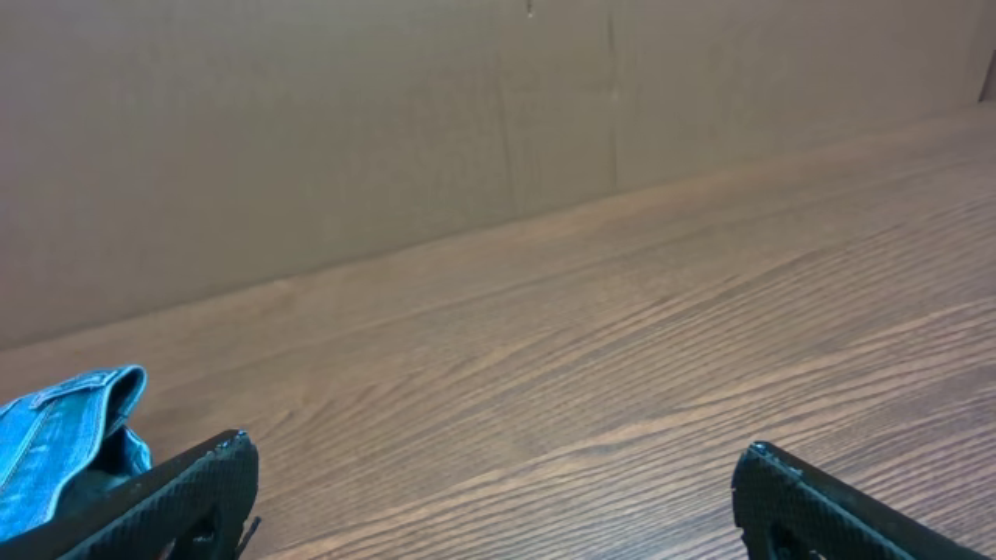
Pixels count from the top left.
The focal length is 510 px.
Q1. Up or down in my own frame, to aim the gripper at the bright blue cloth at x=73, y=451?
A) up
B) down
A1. B

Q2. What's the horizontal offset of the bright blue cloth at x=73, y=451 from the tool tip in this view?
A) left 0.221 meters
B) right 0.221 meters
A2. A

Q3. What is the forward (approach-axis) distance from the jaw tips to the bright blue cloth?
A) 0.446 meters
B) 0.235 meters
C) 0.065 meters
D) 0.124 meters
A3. D

